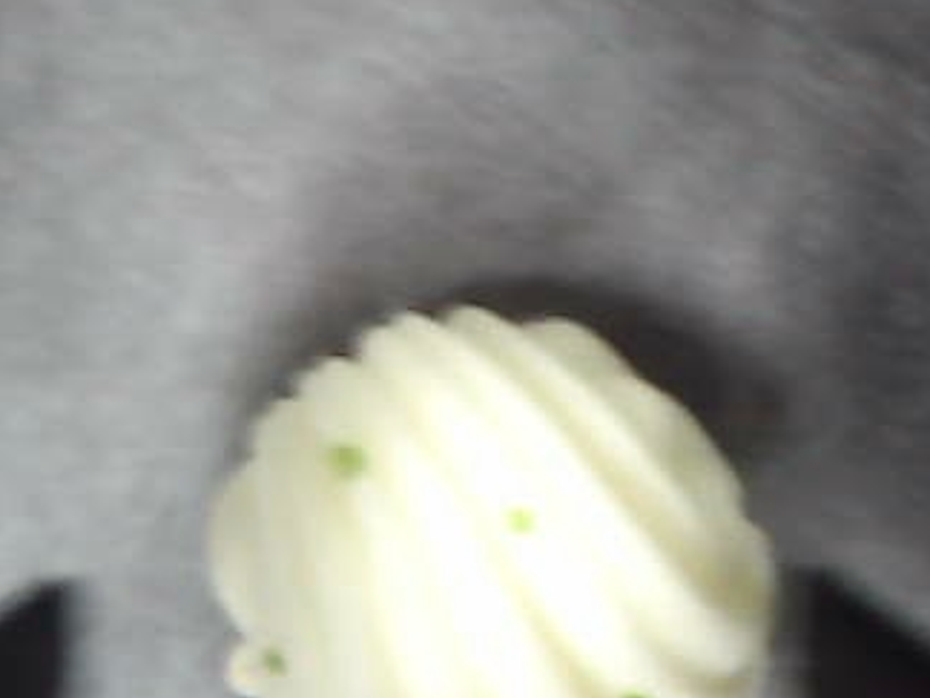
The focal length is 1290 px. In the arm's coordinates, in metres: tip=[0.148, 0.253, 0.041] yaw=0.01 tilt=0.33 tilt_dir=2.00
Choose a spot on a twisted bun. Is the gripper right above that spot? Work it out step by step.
Twisted bun: at (489, 598)
Going straight down, the gripper lands at: (440, 616)
Gap right in the picture ≈ 0.005 m
Gap up in the picture ≈ 0.005 m
Picture right, in the arm's axes = (cos(yaw), sin(yaw)) = (cos(0.01), sin(0.01)) = (1.000, 0.010)
Picture up, in the arm's axes = (-sin(yaw), cos(yaw)) = (-0.010, 1.000)
Move = gap right × picture right + gap up × picture up = 0.005 × (1.000, 0.010) + 0.005 × (-0.010, 1.000) = (0.005, 0.005) m
Goal = tip + move = (0.148, 0.253) + (0.005, 0.005) = (0.153, 0.258) m
Length of the move = √(0.005² + 0.005²) = 0.007 m
Lined up (within 0.02 m)? 0.007 < 0.02, so yes
